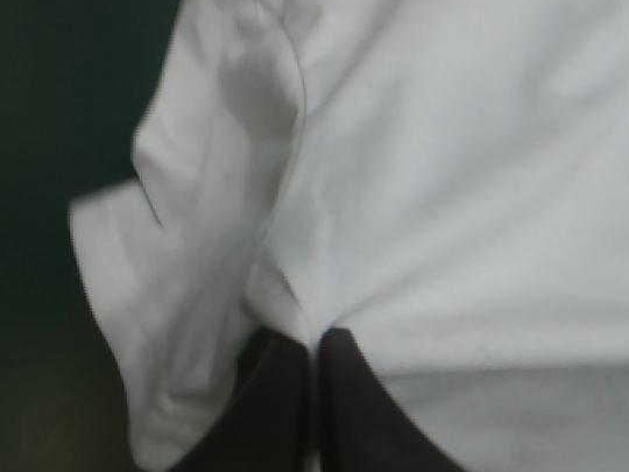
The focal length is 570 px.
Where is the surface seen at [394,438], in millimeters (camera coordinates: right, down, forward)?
(11, 27, 79)

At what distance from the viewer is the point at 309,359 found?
10.5 centimetres

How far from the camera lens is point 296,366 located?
0.325 ft

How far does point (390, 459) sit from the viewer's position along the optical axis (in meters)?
0.073

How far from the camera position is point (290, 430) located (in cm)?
8.1

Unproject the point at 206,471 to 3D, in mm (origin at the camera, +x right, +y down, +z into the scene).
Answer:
(-13, 28, 70)

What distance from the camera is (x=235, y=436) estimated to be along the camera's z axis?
79 mm

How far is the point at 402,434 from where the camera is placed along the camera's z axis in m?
0.080

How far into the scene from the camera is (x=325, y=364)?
0.333 ft

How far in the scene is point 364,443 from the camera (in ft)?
0.253

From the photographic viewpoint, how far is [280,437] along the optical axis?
7.8 centimetres
